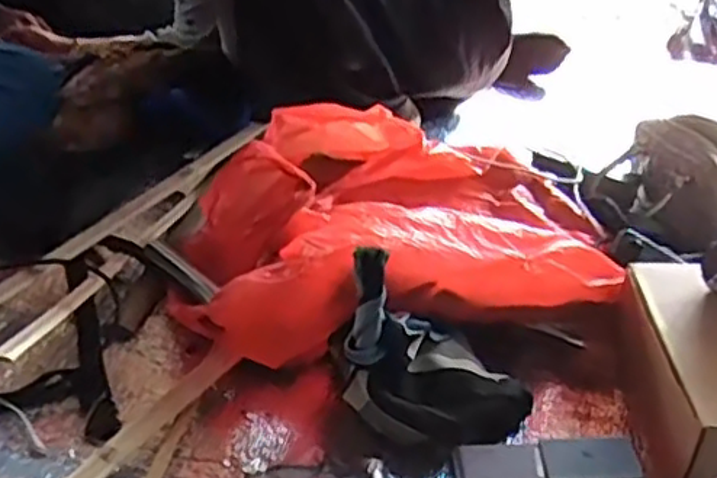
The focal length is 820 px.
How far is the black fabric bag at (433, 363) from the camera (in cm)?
73.7
